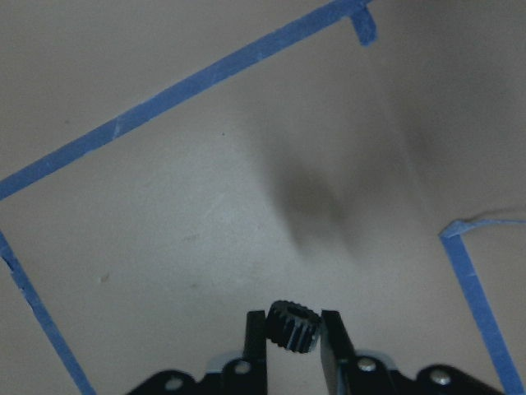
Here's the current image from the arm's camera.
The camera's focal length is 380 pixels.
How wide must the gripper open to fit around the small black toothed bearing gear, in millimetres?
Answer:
21
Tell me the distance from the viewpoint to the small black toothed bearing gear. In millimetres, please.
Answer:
147
